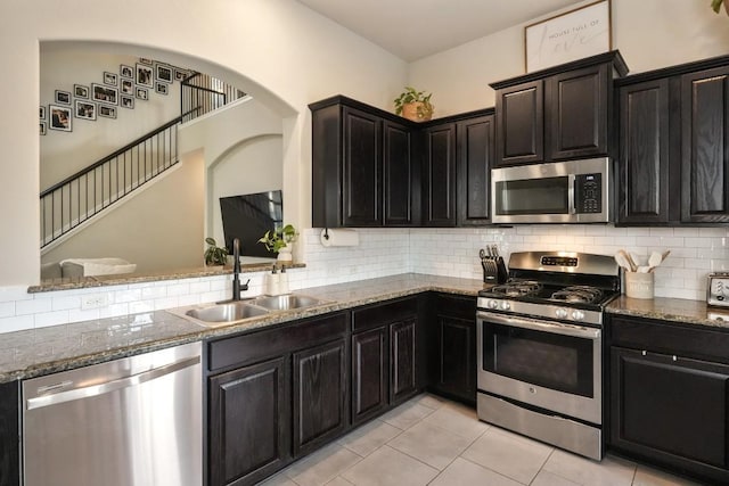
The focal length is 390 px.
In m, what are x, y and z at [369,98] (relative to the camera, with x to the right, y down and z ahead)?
(0.05, -1.41, 3.82)

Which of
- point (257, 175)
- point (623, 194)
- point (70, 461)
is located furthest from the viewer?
point (257, 175)

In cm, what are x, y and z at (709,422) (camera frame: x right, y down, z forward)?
(188, 98, 213)

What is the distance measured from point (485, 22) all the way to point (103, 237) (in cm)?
564

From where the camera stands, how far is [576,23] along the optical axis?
3131mm

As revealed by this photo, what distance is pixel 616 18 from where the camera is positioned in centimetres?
298

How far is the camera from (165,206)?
6234mm

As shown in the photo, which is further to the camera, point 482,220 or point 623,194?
point 482,220

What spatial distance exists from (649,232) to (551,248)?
672 mm

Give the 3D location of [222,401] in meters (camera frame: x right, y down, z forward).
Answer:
(-0.71, 0.79, 1.96)

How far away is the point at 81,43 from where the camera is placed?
2129 millimetres

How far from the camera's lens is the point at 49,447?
148 centimetres

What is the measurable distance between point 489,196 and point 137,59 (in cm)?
618

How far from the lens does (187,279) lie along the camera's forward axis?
247 centimetres

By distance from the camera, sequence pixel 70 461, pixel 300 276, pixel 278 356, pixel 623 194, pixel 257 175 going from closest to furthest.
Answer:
pixel 70 461 < pixel 278 356 < pixel 623 194 < pixel 300 276 < pixel 257 175

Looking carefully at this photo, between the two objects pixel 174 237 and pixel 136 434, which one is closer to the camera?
pixel 136 434

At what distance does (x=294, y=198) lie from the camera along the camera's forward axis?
10.5 ft

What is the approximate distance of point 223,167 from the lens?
18.4ft

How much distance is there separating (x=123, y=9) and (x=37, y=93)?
0.69 metres

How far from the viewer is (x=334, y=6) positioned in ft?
10.6

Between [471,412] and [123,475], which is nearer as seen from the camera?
[123,475]

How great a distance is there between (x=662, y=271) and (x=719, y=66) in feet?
4.36

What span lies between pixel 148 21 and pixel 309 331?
207 cm
